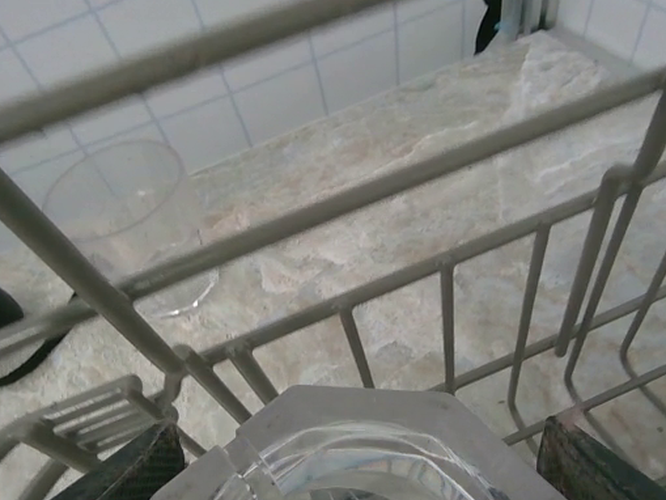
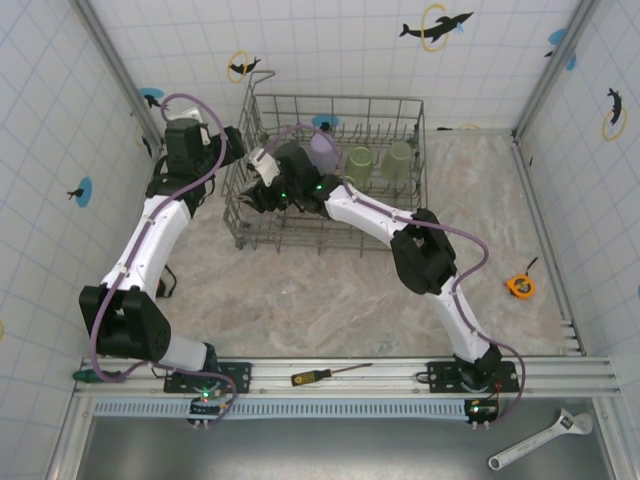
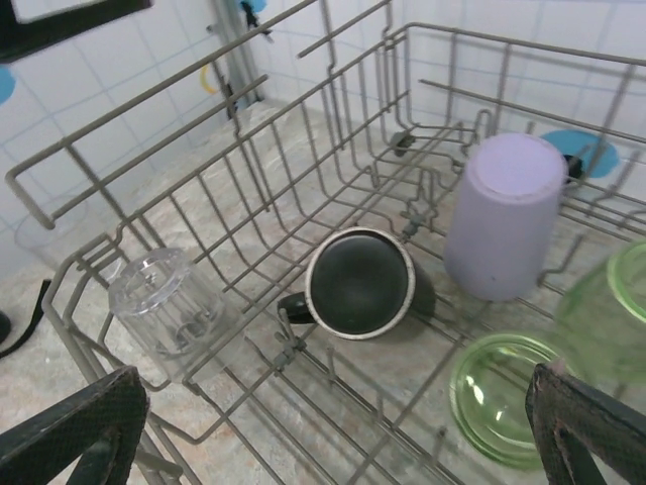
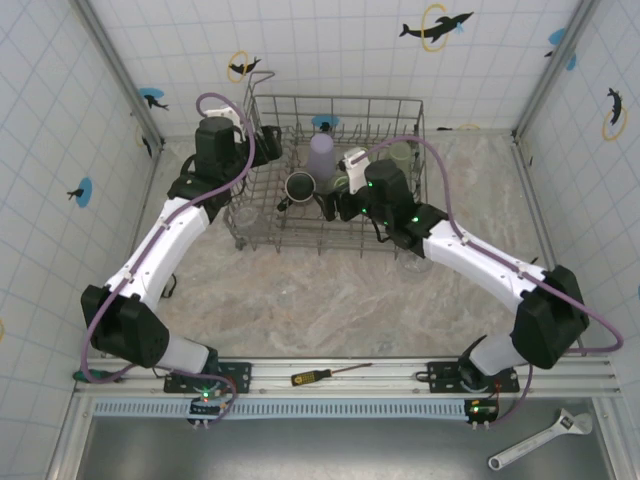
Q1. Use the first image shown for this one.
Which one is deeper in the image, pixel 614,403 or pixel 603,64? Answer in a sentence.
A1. Seen from the camera, of pixel 603,64 and pixel 614,403 the further one is pixel 603,64.

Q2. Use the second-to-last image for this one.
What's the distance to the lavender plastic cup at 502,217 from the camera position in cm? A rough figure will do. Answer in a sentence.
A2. The range from the camera to the lavender plastic cup at 502,217 is 26 cm.

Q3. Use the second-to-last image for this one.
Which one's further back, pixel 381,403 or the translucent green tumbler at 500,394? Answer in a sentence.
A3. Looking at pixel 381,403 and the translucent green tumbler at 500,394, the one further back is pixel 381,403.

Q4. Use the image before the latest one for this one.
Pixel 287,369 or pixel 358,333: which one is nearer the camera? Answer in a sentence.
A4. In the depth comparison of pixel 287,369 and pixel 358,333, the closer one is pixel 358,333.

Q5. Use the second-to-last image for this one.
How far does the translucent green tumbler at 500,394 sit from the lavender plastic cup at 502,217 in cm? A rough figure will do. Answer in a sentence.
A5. The distance from the lavender plastic cup at 502,217 to the translucent green tumbler at 500,394 is 12 cm.

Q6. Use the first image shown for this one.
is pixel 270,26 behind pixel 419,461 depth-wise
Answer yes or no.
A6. No

